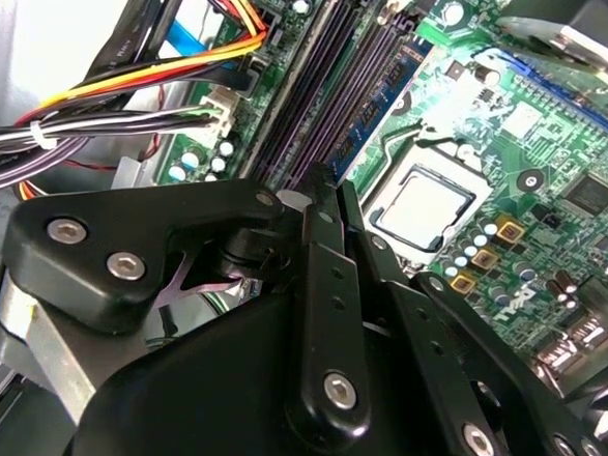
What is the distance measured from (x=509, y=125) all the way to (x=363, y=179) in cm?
6.8

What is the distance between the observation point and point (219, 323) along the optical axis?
7.7 centimetres

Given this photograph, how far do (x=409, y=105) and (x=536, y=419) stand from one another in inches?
5.15

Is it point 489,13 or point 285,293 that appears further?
point 489,13

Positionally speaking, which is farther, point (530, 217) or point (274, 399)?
point (530, 217)

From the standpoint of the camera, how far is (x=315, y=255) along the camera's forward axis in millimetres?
100

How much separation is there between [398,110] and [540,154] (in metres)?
0.069

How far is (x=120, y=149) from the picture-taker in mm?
207

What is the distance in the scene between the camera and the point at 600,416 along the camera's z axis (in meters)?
0.188

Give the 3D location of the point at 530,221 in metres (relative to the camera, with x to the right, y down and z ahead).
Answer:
(0.113, -0.003, 0.205)

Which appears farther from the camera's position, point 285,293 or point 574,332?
point 574,332

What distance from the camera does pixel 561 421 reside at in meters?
0.088

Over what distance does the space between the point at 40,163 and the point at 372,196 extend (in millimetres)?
138

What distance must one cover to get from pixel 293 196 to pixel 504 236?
122 millimetres

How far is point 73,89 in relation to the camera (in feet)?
0.422

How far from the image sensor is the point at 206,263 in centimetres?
11.3

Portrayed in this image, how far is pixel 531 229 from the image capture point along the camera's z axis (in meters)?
0.207

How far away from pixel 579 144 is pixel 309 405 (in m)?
0.185

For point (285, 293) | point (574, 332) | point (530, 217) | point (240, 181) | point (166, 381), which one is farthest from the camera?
point (574, 332)

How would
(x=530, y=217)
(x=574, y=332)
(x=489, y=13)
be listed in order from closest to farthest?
(x=489, y=13)
(x=530, y=217)
(x=574, y=332)

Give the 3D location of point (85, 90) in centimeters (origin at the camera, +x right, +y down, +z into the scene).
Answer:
(-7.0, -4.4, 12.8)

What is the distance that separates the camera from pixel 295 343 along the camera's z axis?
77 millimetres

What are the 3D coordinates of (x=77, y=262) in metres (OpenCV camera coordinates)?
(-0.039, 0.006, 0.069)
